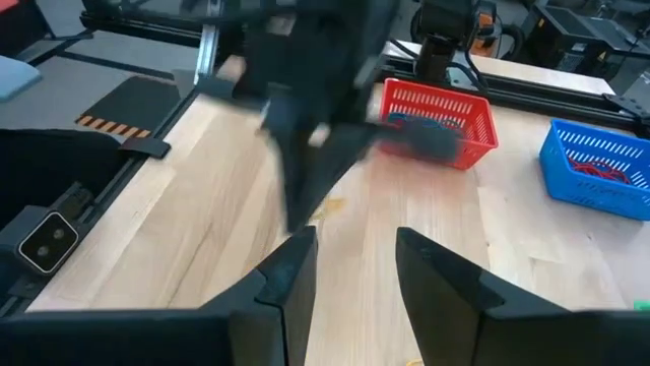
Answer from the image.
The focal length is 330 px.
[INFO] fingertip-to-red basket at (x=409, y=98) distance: 42.8 centimetres
